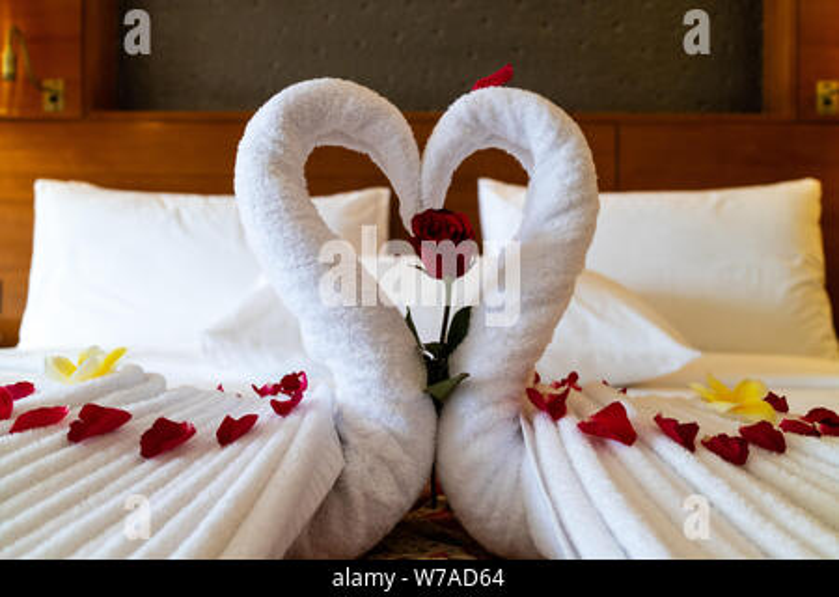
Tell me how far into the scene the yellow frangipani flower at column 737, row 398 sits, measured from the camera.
1.068 m
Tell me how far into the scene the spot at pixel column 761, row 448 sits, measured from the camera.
0.898 m
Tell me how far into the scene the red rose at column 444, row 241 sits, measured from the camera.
0.924 m
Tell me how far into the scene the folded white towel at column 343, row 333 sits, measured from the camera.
0.923 m
